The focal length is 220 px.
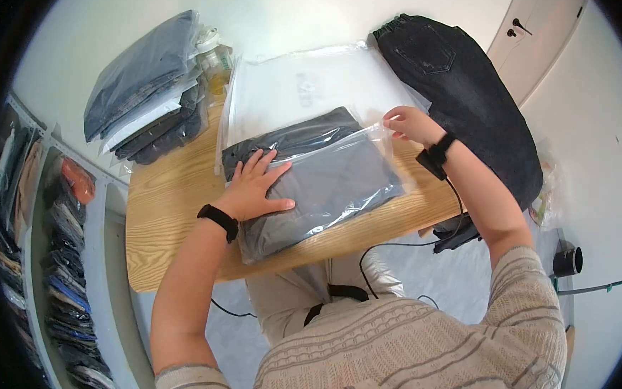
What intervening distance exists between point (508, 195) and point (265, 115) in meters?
0.53

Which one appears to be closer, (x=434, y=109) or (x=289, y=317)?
(x=434, y=109)

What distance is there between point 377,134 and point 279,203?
23.0 cm

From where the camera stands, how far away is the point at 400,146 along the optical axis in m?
0.43

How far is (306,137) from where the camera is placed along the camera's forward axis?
429 millimetres

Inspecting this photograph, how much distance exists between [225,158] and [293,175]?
0.503ft

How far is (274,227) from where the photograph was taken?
355mm

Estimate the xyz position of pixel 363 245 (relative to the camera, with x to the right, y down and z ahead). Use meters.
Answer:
(0.095, 0.095, 0.388)

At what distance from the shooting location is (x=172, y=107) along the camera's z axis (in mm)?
375

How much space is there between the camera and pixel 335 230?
1.297 ft

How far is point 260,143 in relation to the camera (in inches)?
16.89

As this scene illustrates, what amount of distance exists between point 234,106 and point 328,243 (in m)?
0.42

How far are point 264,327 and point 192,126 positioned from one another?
0.56 meters

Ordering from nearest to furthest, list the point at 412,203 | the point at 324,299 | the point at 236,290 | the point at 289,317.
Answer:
the point at 412,203
the point at 289,317
the point at 324,299
the point at 236,290

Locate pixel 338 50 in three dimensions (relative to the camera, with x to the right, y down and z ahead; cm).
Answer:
(7.8, -46.3, 59.1)

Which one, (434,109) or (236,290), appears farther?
(236,290)

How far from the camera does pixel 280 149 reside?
1.411 ft

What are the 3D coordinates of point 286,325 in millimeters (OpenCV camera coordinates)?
(-70, 343, 499)

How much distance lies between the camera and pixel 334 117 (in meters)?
0.44

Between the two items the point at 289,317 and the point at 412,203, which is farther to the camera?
the point at 289,317

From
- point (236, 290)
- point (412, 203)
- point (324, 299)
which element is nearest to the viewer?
point (412, 203)

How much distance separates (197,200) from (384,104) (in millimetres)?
492

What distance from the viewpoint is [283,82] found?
54.7 cm
